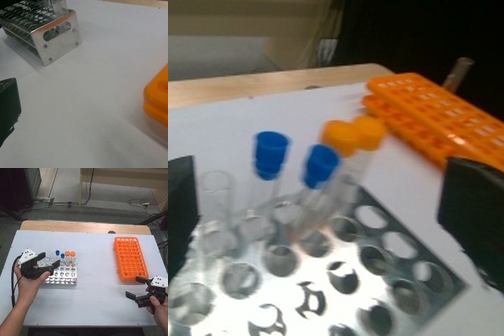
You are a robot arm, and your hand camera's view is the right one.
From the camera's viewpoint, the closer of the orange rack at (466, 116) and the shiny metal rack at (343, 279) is the shiny metal rack.
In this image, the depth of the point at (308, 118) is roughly 16 inches.
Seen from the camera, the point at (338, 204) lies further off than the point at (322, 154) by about 2 inches.
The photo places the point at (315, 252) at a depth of 6 inches.
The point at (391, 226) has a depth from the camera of 8 inches.
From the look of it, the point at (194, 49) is 76 inches from the camera.
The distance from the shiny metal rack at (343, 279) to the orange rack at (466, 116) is 14 inches.
